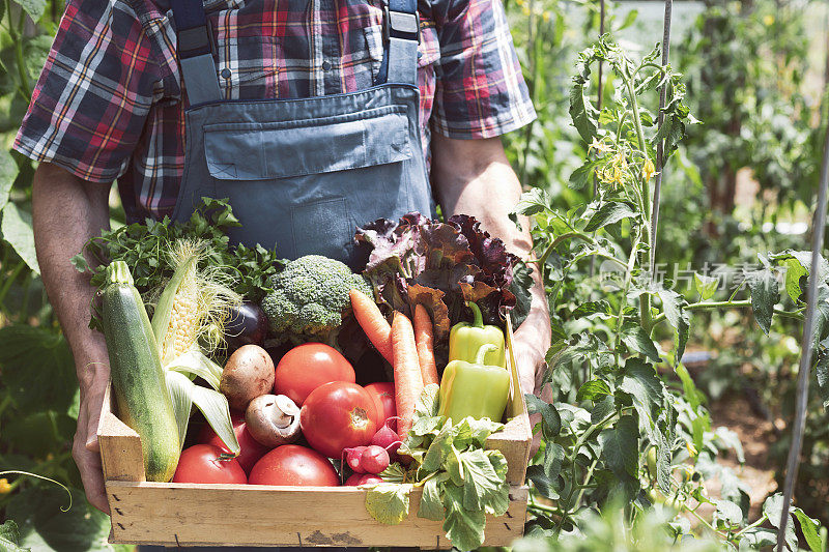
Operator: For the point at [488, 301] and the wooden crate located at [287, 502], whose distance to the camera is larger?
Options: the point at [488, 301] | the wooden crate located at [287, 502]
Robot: the point at [488, 301]
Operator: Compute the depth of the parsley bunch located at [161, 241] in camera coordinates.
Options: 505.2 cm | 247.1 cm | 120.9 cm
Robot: 120.9 cm
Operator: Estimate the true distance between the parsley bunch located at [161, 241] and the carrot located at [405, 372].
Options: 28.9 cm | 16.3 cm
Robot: 28.9 cm
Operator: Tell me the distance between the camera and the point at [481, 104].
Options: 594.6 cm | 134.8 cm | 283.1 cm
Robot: 134.8 cm
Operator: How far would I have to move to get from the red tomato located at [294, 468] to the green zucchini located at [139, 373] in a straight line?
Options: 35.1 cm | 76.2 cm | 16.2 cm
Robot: 16.2 cm
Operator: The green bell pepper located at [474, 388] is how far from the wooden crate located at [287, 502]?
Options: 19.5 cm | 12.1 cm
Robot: 19.5 cm
